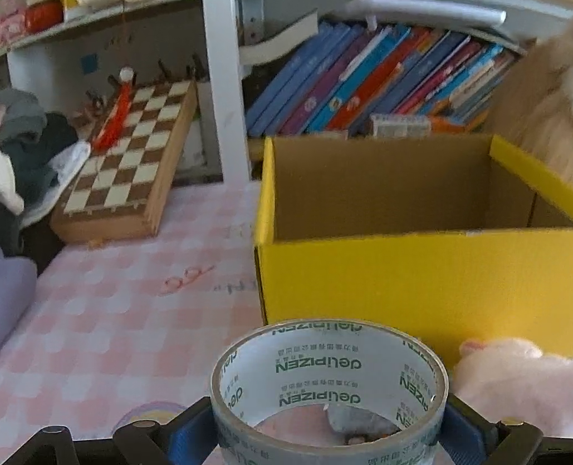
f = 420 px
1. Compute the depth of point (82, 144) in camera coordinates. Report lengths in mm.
535 millimeters
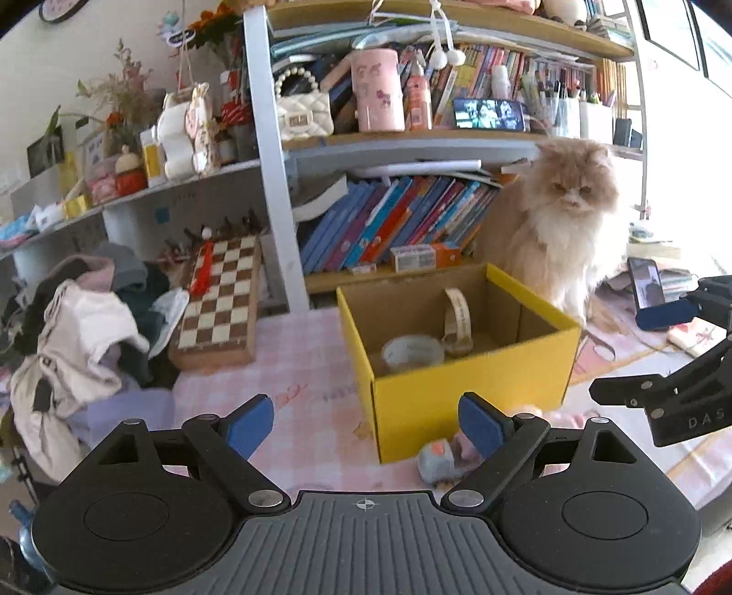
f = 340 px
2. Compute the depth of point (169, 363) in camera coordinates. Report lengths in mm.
495 millimeters
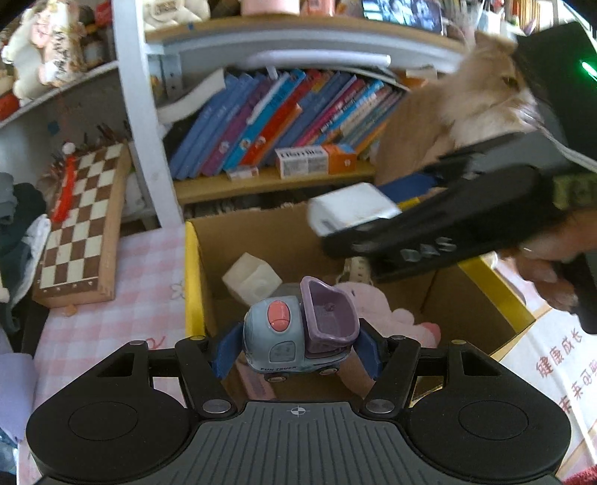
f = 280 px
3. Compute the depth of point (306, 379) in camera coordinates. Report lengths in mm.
249 millimeters
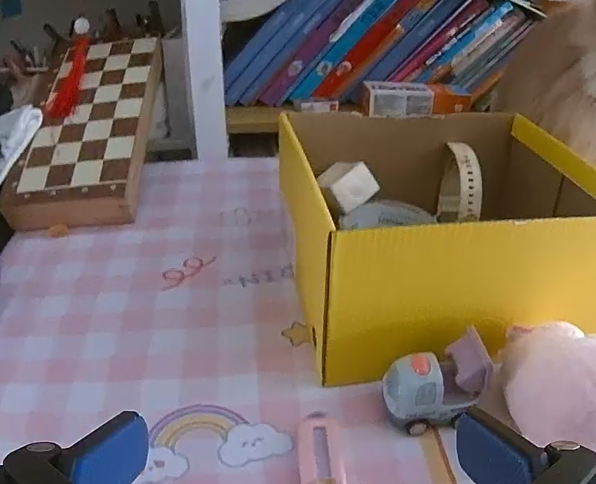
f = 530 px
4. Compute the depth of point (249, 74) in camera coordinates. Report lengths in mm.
699 millimeters
